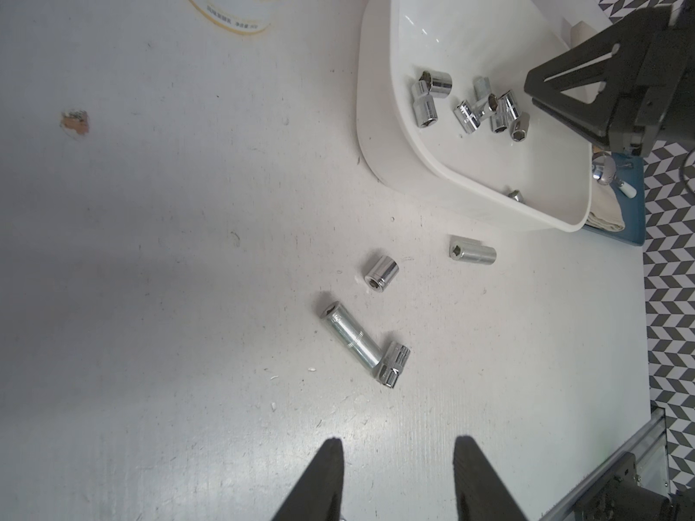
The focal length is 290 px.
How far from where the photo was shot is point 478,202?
0.695ft

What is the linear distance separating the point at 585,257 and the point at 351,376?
1.335 ft

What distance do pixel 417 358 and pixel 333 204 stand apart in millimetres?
136

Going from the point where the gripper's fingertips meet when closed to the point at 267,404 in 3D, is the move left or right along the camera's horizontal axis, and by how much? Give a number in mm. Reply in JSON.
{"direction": "left", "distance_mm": 58}

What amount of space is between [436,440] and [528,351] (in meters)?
0.158

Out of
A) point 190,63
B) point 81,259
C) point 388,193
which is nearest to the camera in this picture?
point 81,259

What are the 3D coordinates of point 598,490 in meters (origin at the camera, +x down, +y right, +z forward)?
(0.283, 0.329, 0.335)

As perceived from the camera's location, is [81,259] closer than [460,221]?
Yes

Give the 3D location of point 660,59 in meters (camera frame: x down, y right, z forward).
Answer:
(-0.118, 0.194, 0.166)

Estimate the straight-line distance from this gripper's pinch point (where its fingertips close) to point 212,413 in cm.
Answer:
11.5

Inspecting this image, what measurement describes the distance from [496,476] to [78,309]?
18.1cm

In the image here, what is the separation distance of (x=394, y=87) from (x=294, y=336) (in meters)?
0.151

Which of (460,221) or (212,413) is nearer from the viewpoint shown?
(212,413)

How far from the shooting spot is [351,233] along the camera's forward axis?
21.8cm

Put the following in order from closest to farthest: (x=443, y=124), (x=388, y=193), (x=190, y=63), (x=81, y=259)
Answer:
(x=81, y=259), (x=190, y=63), (x=388, y=193), (x=443, y=124)

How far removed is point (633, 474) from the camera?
15.24 inches

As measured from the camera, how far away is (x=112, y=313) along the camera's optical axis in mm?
152

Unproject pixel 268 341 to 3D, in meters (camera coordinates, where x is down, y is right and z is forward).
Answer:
(0.047, -0.047, 0.184)

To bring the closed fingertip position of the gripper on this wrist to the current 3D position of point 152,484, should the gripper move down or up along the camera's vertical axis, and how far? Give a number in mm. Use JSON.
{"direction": "down", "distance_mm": 50}

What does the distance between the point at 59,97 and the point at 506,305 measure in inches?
14.11

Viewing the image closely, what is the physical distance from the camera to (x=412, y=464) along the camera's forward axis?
0.738 feet

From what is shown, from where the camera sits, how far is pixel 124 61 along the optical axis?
0.543 feet

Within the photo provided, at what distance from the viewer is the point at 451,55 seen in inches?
11.15

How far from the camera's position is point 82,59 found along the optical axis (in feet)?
0.520

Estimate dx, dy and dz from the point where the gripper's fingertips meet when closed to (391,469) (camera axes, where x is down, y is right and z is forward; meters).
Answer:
(0.096, 0.023, 0.123)

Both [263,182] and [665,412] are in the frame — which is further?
[665,412]

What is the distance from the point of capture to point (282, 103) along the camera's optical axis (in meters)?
0.202
